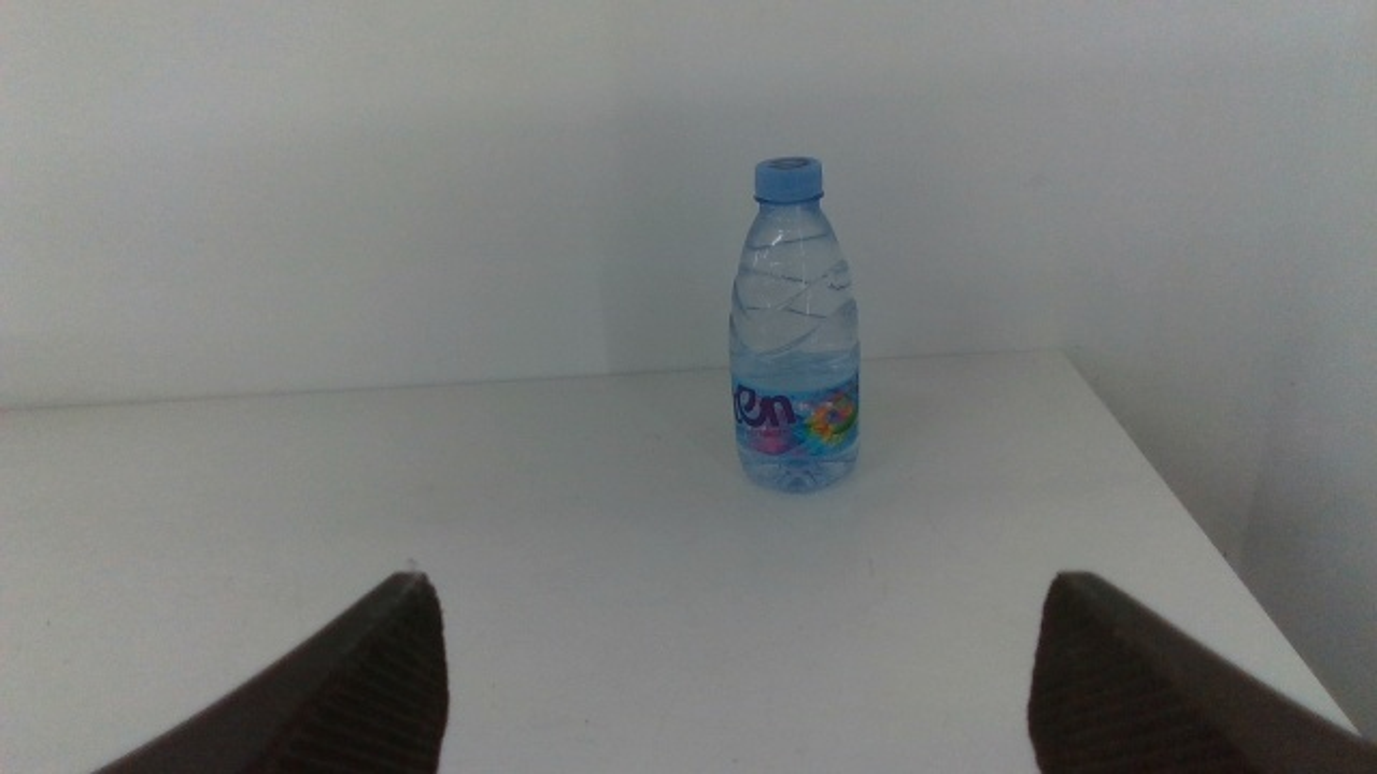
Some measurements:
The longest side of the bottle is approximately 16.6 cm.
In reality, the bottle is 6.2 cm wide.
